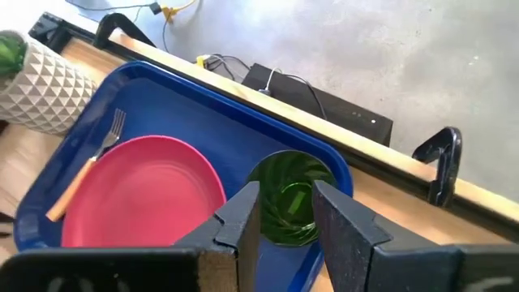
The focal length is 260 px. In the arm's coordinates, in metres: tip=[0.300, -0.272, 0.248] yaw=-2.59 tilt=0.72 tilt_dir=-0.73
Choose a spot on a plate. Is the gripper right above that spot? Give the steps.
Plate: pixel (150, 194)
Where the gripper would land: (318, 222)
Error right in the image ≈ -0.242 m
Error up in the image ≈ 0.040 m
Image right, in the arm's axes = (cos(yaw), sin(yaw)) = (cos(-2.59), sin(-2.59)) = (-0.852, -0.524)
Image up, in the arm's axes = (-sin(yaw), cos(yaw)) = (0.524, -0.852)
Move = error right · image right + error up · image up = -0.242 · (-0.852, -0.524) + 0.040 · (0.524, -0.852) = (0.227, 0.093) m
New position = tip + move = (0.300, -0.272) + (0.227, 0.093) = (0.527, -0.179) m
Distance to move = √(0.227² + 0.093²) = 0.245 m
Lined up (within 0.02 m)? 0.245 ≥ 0.02, so no
